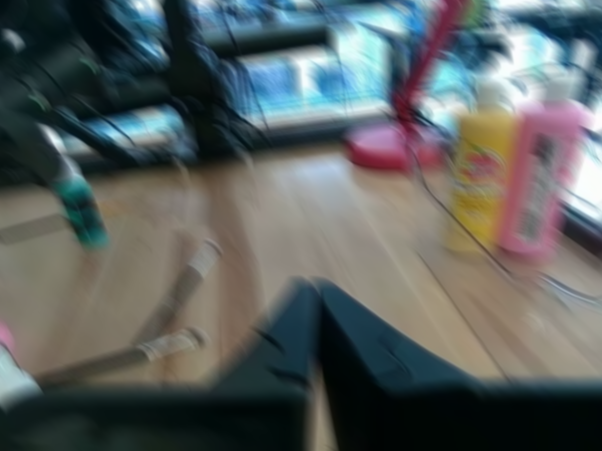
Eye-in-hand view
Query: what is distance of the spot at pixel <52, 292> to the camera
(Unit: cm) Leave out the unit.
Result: 40
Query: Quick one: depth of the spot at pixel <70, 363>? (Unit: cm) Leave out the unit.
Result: 32
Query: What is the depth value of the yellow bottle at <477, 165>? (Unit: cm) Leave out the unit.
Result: 36
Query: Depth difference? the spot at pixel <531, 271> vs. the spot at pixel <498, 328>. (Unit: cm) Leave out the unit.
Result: 6
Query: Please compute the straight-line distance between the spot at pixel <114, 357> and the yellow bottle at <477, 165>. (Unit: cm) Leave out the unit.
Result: 34
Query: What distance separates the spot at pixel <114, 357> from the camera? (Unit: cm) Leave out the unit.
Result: 32
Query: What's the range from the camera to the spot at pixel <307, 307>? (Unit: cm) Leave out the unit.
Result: 8
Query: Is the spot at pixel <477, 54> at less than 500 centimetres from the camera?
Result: yes
